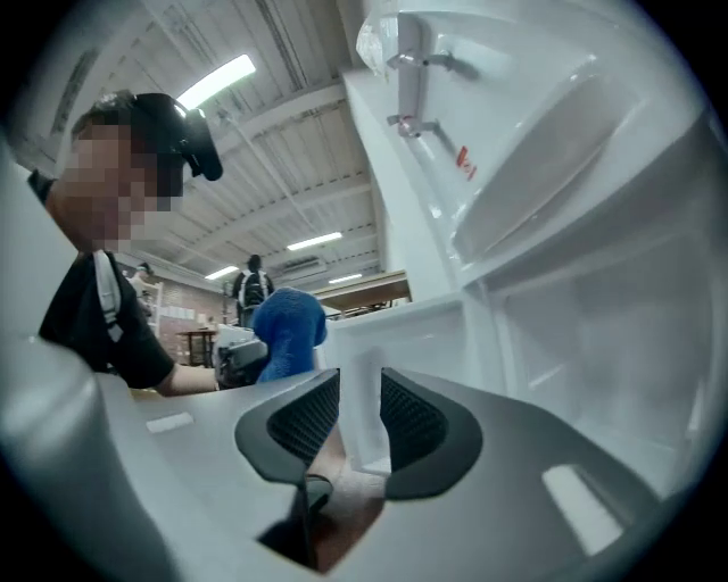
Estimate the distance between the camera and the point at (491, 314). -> ~0.215 metres.
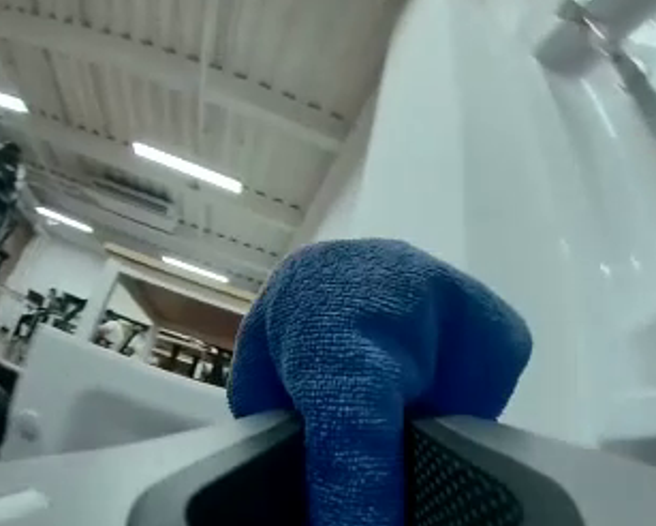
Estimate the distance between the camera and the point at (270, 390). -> ~0.098 metres.
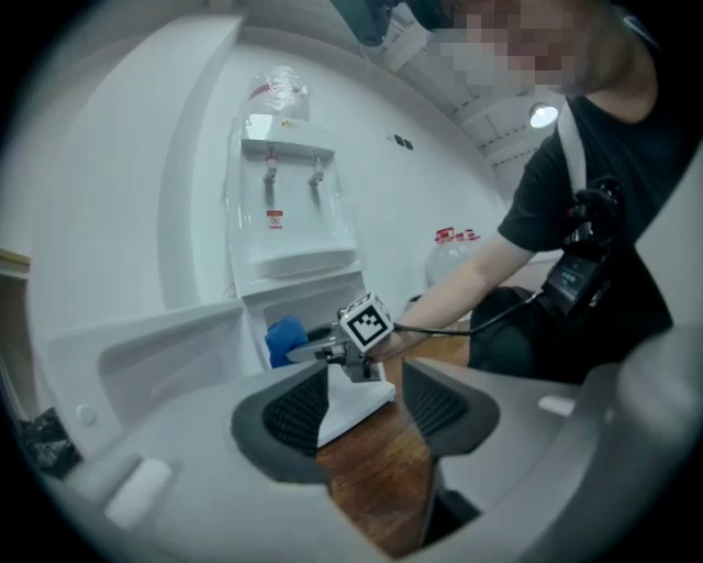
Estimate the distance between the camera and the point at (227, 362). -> ~0.211 metres.
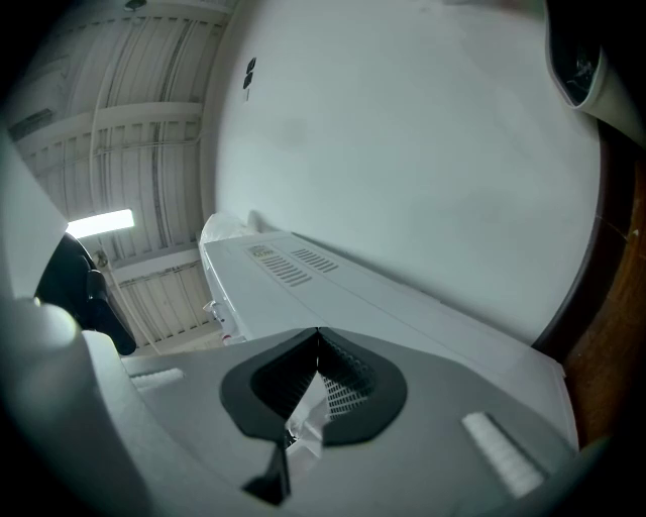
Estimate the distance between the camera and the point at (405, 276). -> ~0.294 metres.
